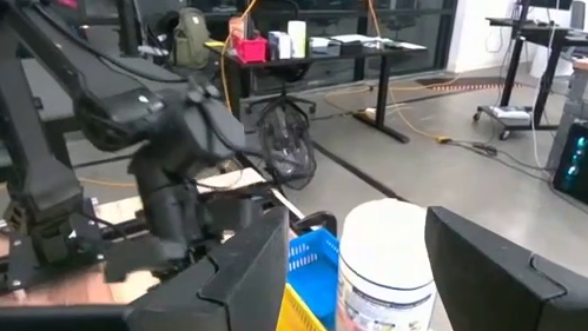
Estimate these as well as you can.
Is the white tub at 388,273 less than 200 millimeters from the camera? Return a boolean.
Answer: False
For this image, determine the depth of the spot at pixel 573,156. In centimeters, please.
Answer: From where the picture was taken, the spot at pixel 573,156 is about 235.3 centimeters away.
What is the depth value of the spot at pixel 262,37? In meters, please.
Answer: The depth of the spot at pixel 262,37 is 2.285 meters.
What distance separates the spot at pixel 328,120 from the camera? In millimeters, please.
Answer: Along the camera's viewing axis, the spot at pixel 328,120 is 3566 millimeters out.
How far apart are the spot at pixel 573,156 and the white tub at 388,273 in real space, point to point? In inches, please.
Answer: Measured point to point, the spot at pixel 573,156 and the white tub at 388,273 are 105.3 inches apart.
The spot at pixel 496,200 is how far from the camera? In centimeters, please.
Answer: The spot at pixel 496,200 lies at roughly 236.6 centimeters from the camera.
